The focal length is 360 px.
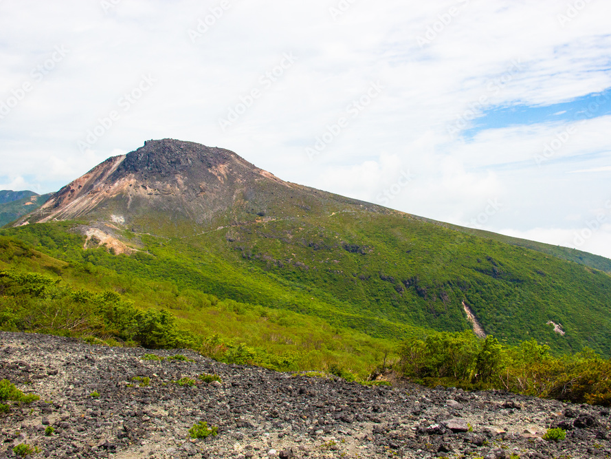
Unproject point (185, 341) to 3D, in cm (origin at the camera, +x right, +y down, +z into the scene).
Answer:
(-1050, 978, 3145)

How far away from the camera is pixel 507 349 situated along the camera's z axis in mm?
32035

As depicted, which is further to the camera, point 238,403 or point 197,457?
point 238,403

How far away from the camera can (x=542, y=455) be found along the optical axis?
11825 millimetres

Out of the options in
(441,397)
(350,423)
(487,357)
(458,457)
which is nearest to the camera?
(458,457)

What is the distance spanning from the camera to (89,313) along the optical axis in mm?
31559

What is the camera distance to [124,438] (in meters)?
12.4

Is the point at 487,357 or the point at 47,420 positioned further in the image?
the point at 487,357

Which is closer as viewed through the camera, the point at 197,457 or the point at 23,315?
the point at 197,457

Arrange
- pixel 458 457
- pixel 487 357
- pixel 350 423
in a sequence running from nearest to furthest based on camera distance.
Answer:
1. pixel 458 457
2. pixel 350 423
3. pixel 487 357

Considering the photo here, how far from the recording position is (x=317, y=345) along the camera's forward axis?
6999 centimetres

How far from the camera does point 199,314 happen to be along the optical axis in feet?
256

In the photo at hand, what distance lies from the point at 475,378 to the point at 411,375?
465 centimetres

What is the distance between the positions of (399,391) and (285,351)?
24.9 meters

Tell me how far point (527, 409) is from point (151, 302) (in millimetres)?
72418

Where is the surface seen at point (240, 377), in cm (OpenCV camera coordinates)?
(-389, 887, 2171)

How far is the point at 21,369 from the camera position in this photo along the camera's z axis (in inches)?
667

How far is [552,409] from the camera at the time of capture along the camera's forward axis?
55.8 feet

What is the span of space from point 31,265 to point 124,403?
67.6m

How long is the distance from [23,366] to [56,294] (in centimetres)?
2224

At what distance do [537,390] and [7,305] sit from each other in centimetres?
3988

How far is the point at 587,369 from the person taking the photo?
20.2 metres

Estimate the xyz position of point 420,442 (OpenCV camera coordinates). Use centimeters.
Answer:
(413, 762, 1311)
